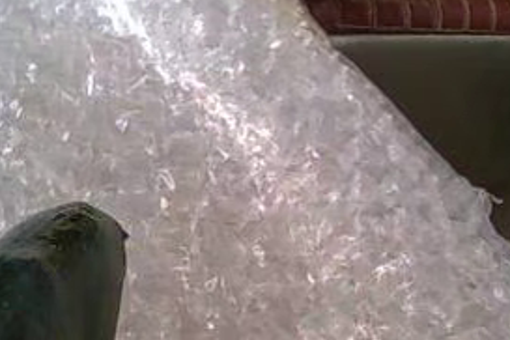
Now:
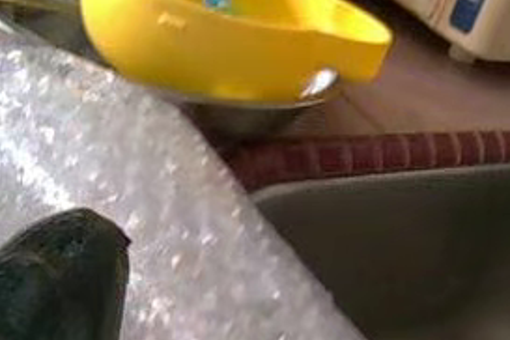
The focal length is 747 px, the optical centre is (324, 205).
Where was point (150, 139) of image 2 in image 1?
out of view
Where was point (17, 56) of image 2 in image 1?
out of view
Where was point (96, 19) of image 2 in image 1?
out of view
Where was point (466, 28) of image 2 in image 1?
out of view
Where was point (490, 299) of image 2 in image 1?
out of view
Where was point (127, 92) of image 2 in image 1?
out of view
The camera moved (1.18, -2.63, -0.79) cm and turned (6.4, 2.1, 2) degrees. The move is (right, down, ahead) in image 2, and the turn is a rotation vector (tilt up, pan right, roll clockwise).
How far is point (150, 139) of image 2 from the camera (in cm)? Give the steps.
In image 1: out of view, so can't triangulate
Depth by eye ≈ 23.4 cm
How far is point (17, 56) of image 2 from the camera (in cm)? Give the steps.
In image 1: out of view, so can't triangulate
Depth by eye ≈ 24.4 cm
